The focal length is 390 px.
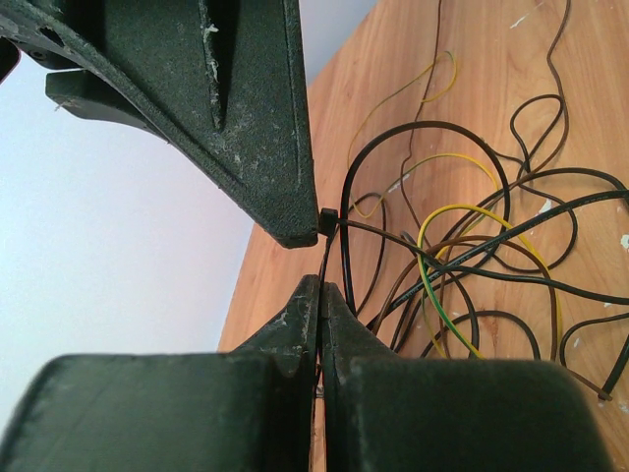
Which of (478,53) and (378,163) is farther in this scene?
(378,163)

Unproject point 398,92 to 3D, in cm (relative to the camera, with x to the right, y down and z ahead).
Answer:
(8.1, -15.2, 39.6)

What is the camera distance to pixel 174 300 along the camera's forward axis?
621 mm

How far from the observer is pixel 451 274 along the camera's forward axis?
0.234 m

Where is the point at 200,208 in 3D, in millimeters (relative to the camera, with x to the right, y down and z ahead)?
(-214, -55, 688)

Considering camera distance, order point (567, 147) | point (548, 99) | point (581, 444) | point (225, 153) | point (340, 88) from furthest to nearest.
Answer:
point (340, 88), point (548, 99), point (567, 147), point (225, 153), point (581, 444)

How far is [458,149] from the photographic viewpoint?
0.908 ft

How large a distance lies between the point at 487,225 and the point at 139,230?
0.561 m

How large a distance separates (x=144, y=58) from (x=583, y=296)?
0.187 meters

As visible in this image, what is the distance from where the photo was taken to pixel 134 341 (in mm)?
575

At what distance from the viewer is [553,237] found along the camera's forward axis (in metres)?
0.187

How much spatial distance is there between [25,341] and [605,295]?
0.636 m

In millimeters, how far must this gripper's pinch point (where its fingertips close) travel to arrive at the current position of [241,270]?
532

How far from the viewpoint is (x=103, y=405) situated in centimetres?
3.1

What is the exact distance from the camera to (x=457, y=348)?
0.697 ft

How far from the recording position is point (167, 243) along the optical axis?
64.1 cm

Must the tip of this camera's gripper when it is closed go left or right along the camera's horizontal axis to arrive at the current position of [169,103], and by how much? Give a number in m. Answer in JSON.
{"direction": "left", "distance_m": 0.039}

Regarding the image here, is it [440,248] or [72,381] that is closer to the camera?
[72,381]

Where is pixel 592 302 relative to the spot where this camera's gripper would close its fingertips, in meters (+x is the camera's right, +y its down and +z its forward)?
(0.116, 0.008, 0.012)

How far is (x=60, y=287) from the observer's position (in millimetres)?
548

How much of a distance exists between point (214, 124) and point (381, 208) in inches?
9.92

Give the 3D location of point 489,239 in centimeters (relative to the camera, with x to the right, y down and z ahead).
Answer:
(9.7, 0.0, 22.0)

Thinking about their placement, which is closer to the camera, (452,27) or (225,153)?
(225,153)

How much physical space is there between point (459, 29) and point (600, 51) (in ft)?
0.524

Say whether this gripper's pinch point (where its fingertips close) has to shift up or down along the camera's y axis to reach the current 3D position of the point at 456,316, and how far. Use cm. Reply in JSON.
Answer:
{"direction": "down", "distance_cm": 2.6}

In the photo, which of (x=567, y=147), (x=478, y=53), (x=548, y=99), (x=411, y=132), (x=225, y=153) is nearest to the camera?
(x=225, y=153)

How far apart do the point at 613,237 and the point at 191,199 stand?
0.636 meters
